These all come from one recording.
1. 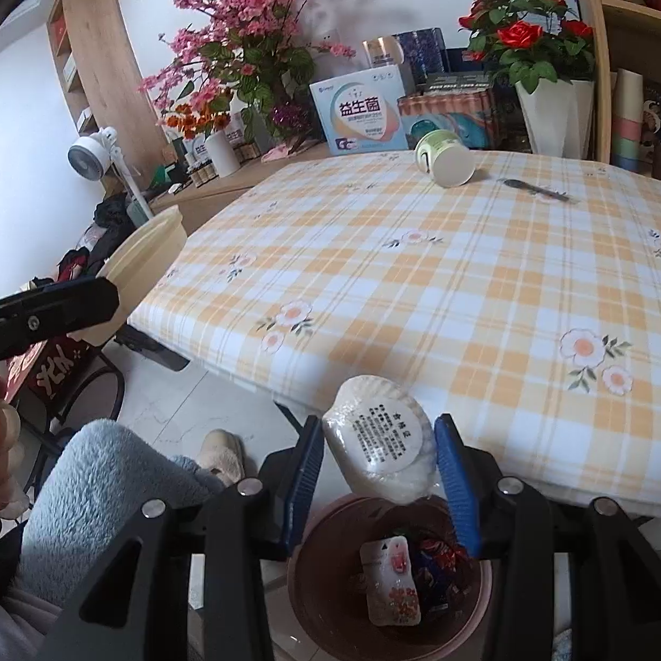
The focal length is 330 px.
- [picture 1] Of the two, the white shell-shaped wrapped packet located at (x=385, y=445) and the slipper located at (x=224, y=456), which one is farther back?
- the slipper
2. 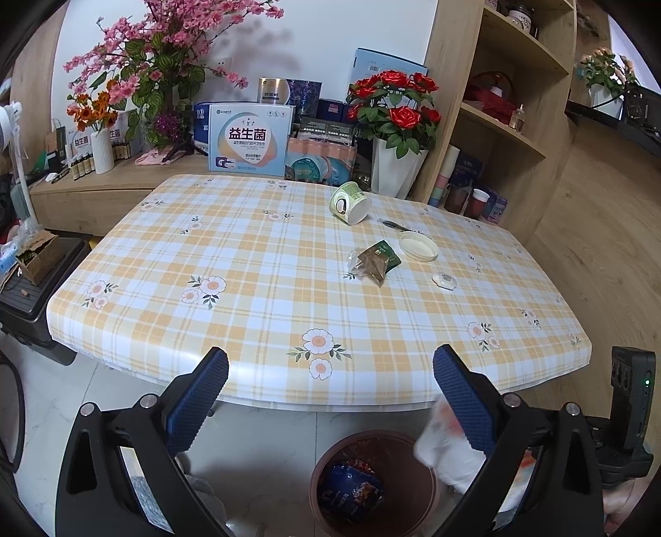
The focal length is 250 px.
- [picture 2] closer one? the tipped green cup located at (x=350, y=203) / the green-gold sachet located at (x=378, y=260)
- the green-gold sachet
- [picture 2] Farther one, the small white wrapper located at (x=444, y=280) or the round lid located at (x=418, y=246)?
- the round lid
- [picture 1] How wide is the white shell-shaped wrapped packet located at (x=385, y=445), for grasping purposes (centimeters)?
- about 3.8 centimetres
